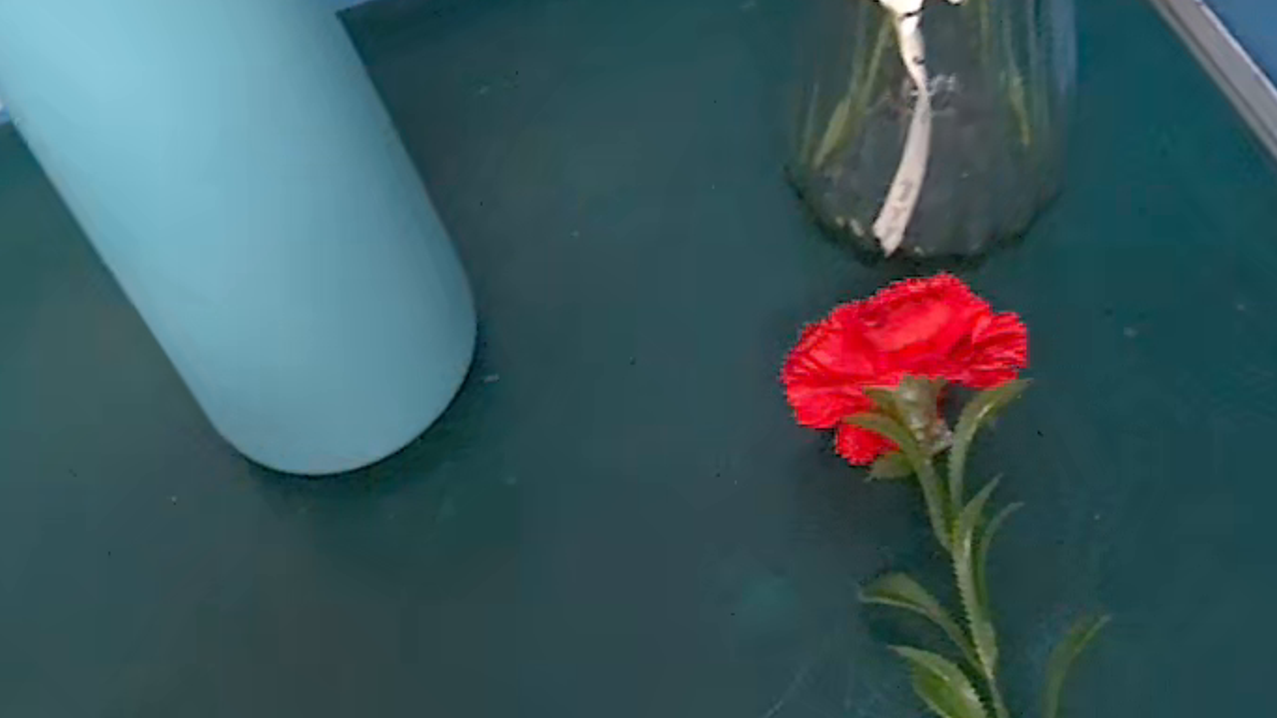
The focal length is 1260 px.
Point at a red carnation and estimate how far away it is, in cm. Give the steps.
Position in the image: (928, 330)
Opposite edges: (796, 419), (988, 306)
Span in pixels = √((988 - 796)² + (419 - 306)²) = 223 px
True span ≈ 6.8 cm
Depth = focal length × true span / span in pixels = 1260 × 6.8 / 223 = 38.4 cm
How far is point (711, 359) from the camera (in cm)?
45.2
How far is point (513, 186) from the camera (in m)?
0.504
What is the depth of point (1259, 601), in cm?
38.7
